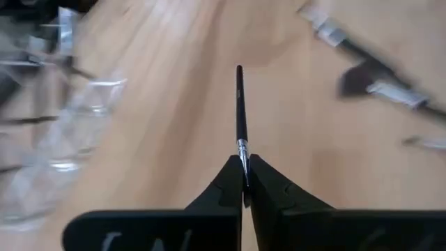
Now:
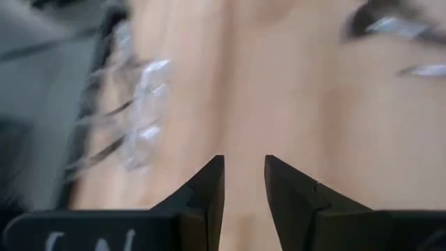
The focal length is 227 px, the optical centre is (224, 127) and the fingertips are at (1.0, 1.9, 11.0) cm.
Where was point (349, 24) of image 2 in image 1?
[343, 82]
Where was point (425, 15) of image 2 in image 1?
[421, 86]
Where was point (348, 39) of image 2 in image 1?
[341, 97]
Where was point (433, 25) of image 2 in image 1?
[431, 98]
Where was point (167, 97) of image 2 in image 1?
[105, 128]
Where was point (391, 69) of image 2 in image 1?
[390, 137]
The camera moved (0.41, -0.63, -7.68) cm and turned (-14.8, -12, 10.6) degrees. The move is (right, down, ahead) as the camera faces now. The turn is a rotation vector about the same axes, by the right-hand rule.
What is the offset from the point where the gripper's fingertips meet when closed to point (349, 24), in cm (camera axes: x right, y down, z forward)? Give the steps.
In image 1: (343, 82)
Lens distortion: small
Without the rotation = (343, 82) rotated by (14.8, 12, -10.6) degrees = (411, -30)
Shift in x = 411 − 349 = 62 px
Pixels from centre = 411 − 224 = 187 px
Depth = (focal length × move right − pixels from centre × move ahead) ÷ shift = (227 × 0.41 − 187 × (-7.68)) ÷ 62 = (93.07 − (-1436.16)) ÷ 62 = 1529.23 ÷ 62 = 24.7 cm
Right of the camera ≈ 13.8 cm
Down from the camera ≈ -11.4 cm
Offset = (right, down, depth) − fingertips = (13.8, -11.4, 24.7) − (1.0, 1.9, 11.0) = (12.8, -13.3, 13.7) cm
Would the fingertips close on that exact spot? no
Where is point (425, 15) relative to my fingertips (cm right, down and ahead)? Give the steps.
In image 1: (421, 86)
Lens distortion: small
Without the rotation = (421, 86) rotated by (14.8, 12, -10.6) degrees = (539, -58)
Shift in x = 539 − 425 = 114 px
Pixels from centre = 539 − 224 = 315 px
Depth = (focal length × move right − pixels from centre × move ahead) ÷ shift = (227 × 0.41 − 315 × (-7.68)) ÷ 114 = (93.07 − (-2419.2)) ÷ 114 = 2512.27 ÷ 114 = 22.0 cm
Right of the camera ≈ 19.7 cm
Down from the camera ≈ -11.0 cm
Offset = (right, down, depth) − fingertips = (19.7, -11.0, 22.0) − (1.0, 1.9, 11.0) = (18.7, -12.9, 11.0) cm
Would the fingertips close on that exact spot? no
